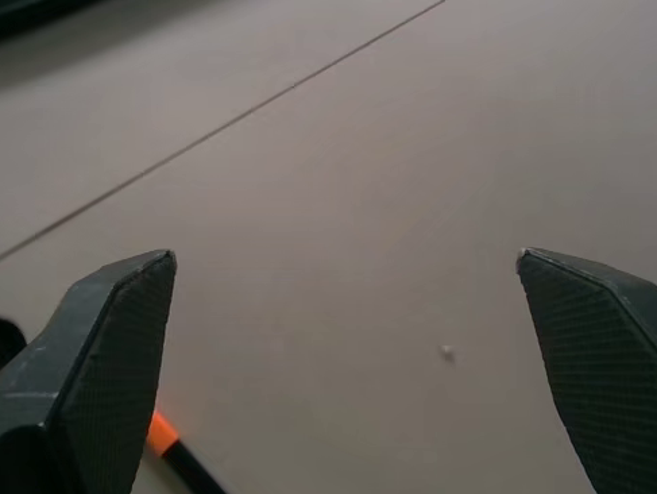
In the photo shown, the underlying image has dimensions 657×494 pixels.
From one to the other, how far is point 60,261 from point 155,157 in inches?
2.64

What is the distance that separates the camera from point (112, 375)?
6.8 cm

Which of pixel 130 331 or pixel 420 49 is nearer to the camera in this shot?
pixel 130 331

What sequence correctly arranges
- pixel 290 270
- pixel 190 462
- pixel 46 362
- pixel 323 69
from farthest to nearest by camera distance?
pixel 323 69, pixel 290 270, pixel 190 462, pixel 46 362

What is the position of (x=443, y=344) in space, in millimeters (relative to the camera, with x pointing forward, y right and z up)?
(243, 51, -44)

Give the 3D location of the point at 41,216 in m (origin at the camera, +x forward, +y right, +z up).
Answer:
(0.227, -0.127, 0.013)

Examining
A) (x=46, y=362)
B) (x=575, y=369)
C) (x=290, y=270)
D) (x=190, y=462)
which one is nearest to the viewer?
(x=46, y=362)

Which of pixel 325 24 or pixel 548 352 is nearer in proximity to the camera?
pixel 548 352

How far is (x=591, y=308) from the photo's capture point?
82 millimetres

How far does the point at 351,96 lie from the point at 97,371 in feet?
0.845

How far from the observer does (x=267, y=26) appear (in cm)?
30.5

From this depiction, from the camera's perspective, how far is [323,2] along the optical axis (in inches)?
12.78

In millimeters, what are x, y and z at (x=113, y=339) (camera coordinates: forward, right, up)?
(69, -29, -12)

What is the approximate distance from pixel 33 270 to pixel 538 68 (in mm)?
310

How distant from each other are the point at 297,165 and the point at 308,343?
92 millimetres

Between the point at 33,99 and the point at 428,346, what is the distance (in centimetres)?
22.3

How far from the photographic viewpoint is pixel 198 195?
0.250m

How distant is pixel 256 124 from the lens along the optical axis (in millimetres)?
275

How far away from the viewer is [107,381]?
0.066m

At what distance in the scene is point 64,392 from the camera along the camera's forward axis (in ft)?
0.189

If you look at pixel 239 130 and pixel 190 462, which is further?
pixel 239 130

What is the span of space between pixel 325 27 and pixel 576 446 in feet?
0.937

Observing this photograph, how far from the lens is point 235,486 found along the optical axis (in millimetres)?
202
